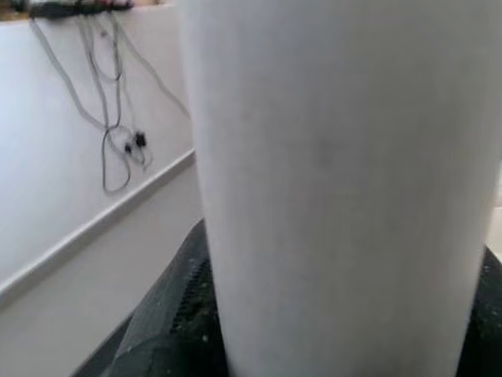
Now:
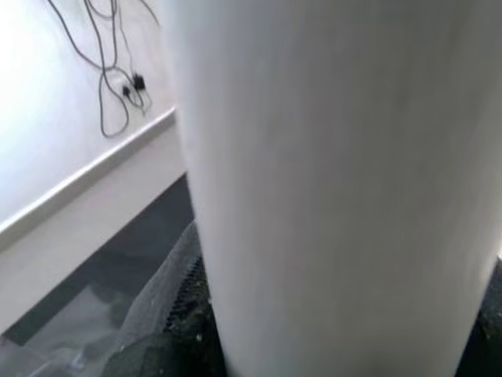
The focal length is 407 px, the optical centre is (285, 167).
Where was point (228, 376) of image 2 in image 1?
on the gripper
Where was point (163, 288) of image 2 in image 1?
on the gripper
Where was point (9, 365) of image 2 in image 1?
out of view
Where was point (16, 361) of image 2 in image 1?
out of view
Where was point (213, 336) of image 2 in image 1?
on the gripper
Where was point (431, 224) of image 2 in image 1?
out of view
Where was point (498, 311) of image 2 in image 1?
on the gripper
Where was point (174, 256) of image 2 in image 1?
on the gripper
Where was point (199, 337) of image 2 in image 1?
on the gripper
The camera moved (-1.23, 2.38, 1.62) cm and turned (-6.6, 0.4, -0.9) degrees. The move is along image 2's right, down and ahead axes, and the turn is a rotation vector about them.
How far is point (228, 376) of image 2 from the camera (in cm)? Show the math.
In image 1: it moves with the camera, so can't triangulate
Estimated depth ≈ 6.4 cm
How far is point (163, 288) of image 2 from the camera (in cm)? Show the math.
In image 1: it moves with the camera, so can't triangulate
Estimated depth ≈ 6.5 cm
